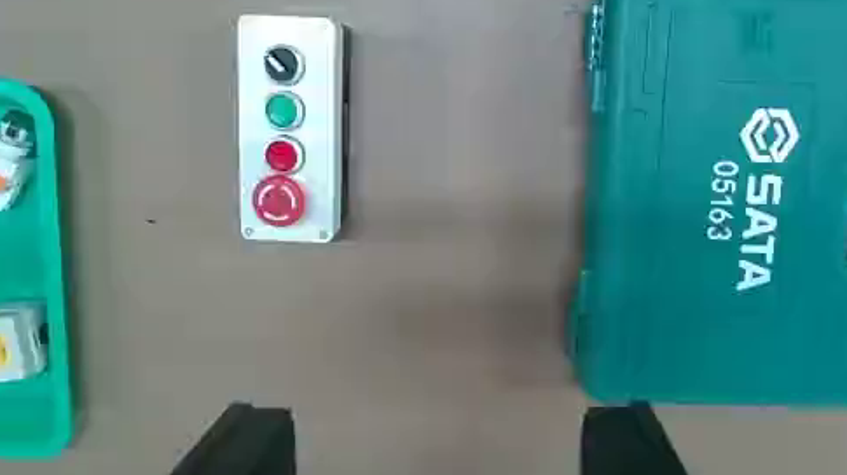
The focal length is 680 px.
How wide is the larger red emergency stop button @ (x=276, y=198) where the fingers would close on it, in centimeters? About 3.7 cm
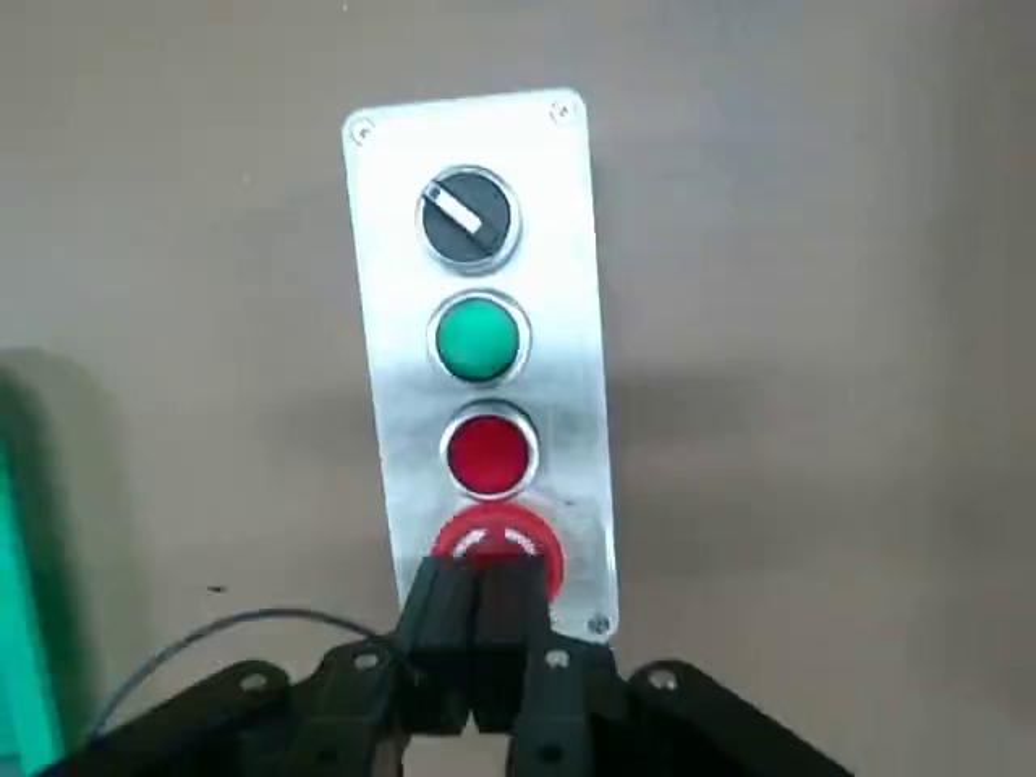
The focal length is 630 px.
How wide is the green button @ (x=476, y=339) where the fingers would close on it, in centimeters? About 2.3 cm
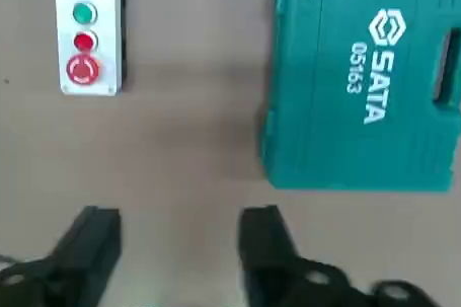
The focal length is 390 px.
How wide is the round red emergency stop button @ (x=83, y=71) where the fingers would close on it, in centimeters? About 3.9 cm
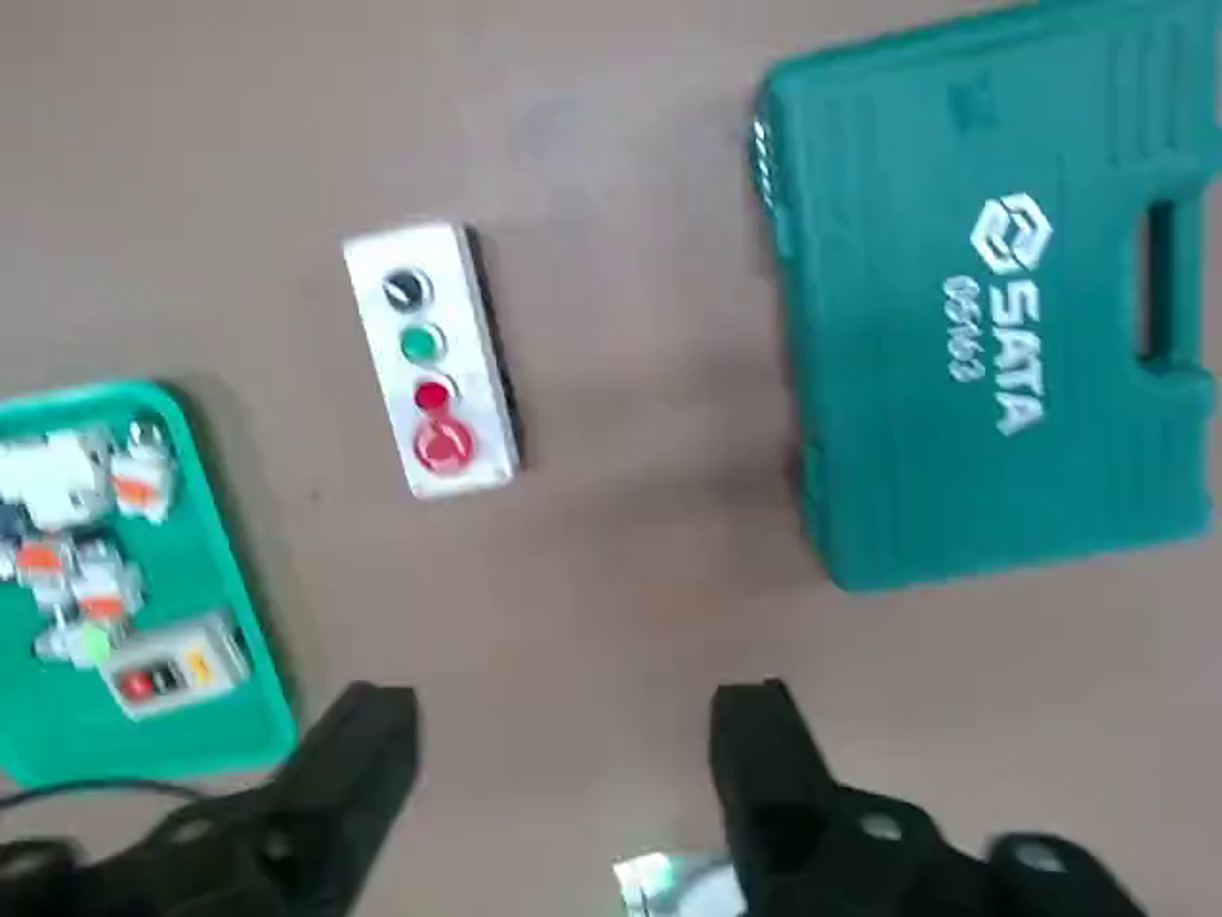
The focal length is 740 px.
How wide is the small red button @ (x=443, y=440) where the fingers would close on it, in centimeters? About 3.8 cm
